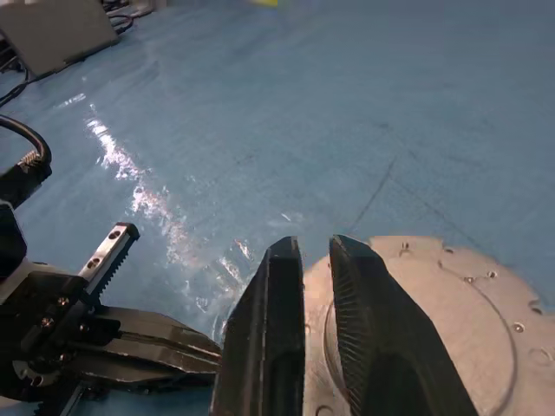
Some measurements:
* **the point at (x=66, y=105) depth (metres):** 0.528
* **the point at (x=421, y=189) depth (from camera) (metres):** 0.222
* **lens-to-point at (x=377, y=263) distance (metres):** 0.082
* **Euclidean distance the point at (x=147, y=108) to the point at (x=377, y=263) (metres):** 0.423
